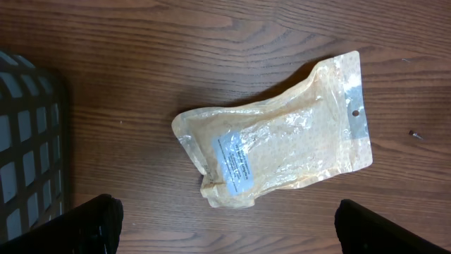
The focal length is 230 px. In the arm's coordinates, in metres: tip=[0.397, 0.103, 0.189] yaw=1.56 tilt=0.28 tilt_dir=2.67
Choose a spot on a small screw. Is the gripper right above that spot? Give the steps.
Small screw: pixel (412, 133)
Where the gripper would land: (206, 127)
Error right in the image ≈ 0.296 m
Error up in the image ≈ -0.020 m
Image right, in the arm's axes = (cos(yaw), sin(yaw)) = (cos(1.56), sin(1.56)) = (0.011, 1.000)
Image up, in the arm's axes = (-sin(yaw), cos(yaw)) = (-1.000, 0.011)
Move = error right × image right + error up × image up = 0.296 × (0.011, 1.000) + (-0.020) × (-1.000, 0.011) = (0.023, 0.296) m
Target = tip + move = (0.397, 0.103) + (0.023, 0.296) = (0.420, 0.399) m
Distance to move = √(0.023² + 0.296²) = 0.297 m
Lined up (within 0.02 m)? 0.297 ≥ 0.02, so no
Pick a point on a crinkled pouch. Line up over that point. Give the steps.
Crinkled pouch: pixel (280, 142)
Where the gripper would land: (206, 127)
Error right in the image ≈ 0.086 m
Error up in the image ≈ -0.019 m
Image right, in the arm's axes = (cos(yaw), sin(yaw)) = (cos(1.56), sin(1.56)) = (0.011, 1.000)
Image up, in the arm's axes = (-sin(yaw), cos(yaw)) = (-1.000, 0.011)
Move = error right × image right + error up × image up = 0.086 × (0.011, 1.000) + (-0.019) × (-1.000, 0.011) = (0.020, 0.086) m
Target = tip + move = (0.397, 0.103) + (0.020, 0.086) = (0.417, 0.189) m
Distance to move = √(0.020² + 0.086²) = 0.088 m
Already lined up (within 0.02 m)? 0.088 ≥ 0.02, so no
